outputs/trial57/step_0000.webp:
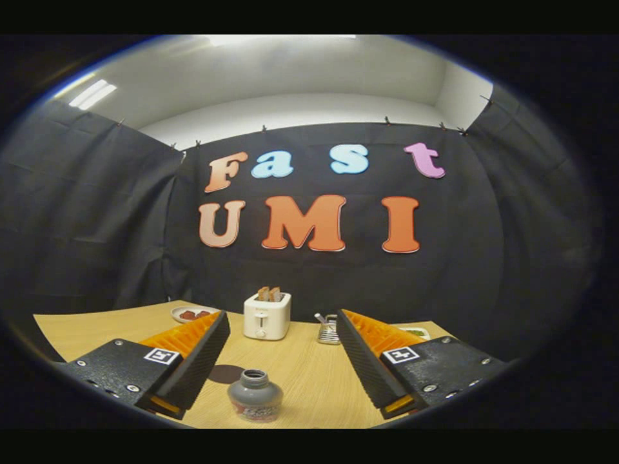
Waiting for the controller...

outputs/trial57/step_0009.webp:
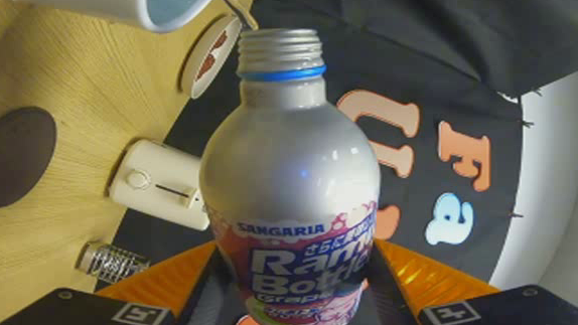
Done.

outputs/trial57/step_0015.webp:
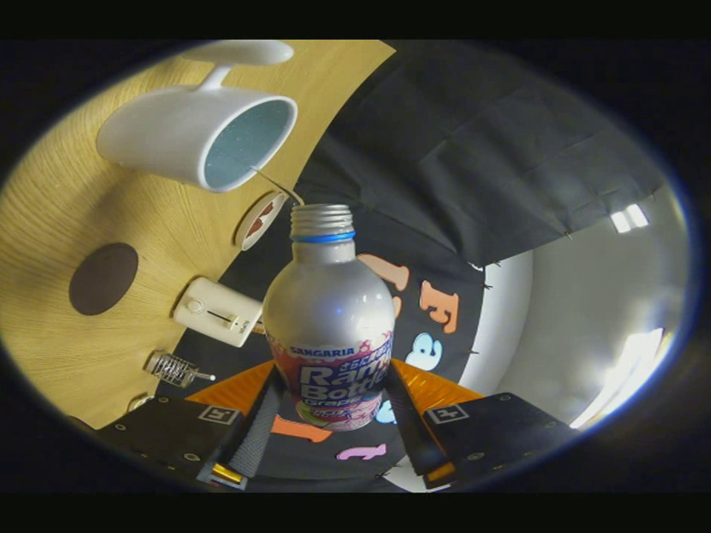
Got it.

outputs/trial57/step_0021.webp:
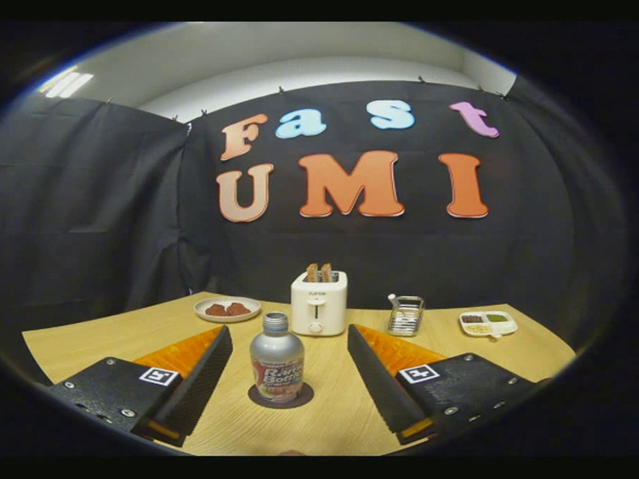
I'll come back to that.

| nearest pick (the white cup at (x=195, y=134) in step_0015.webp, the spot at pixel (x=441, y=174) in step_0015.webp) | The white cup at (x=195, y=134) in step_0015.webp. |
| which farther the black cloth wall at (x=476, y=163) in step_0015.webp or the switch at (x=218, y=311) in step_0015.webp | The black cloth wall. |
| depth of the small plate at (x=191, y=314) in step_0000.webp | 0.692 metres. |
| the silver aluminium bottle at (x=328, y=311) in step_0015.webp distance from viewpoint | 0.093 metres. |
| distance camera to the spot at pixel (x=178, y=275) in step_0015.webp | 0.319 metres. |
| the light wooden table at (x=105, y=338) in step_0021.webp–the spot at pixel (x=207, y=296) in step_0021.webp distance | 0.532 metres. |
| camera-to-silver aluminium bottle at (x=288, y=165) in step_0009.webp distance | 0.095 metres. |
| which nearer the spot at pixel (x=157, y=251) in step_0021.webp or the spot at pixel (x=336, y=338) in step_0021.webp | The spot at pixel (x=336, y=338) in step_0021.webp. |
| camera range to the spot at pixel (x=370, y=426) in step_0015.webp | 0.687 metres. |
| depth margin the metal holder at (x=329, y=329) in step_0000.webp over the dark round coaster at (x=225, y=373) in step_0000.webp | 0.257 metres. |
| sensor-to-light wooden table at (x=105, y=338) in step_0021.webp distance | 0.317 metres. |
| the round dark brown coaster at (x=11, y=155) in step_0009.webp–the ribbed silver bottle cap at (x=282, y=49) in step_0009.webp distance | 0.198 metres. |
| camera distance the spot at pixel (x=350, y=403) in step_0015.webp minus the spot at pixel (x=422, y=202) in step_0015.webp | -0.744 metres. |
